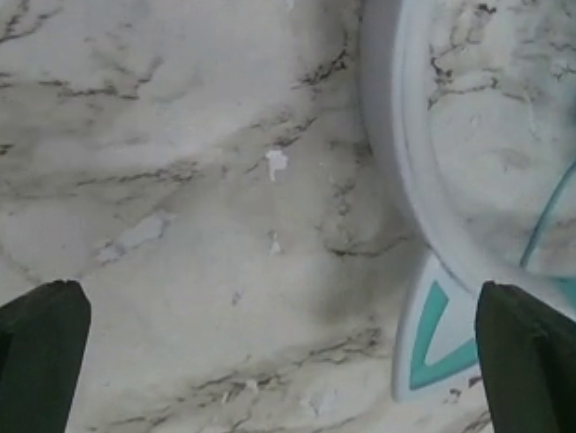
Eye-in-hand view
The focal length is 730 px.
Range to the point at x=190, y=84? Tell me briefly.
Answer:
Close to 18.7 cm.
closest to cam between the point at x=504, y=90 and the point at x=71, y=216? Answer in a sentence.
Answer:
The nearer one is the point at x=71, y=216.
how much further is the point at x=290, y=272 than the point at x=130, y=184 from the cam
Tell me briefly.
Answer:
3.3 cm, approximately.
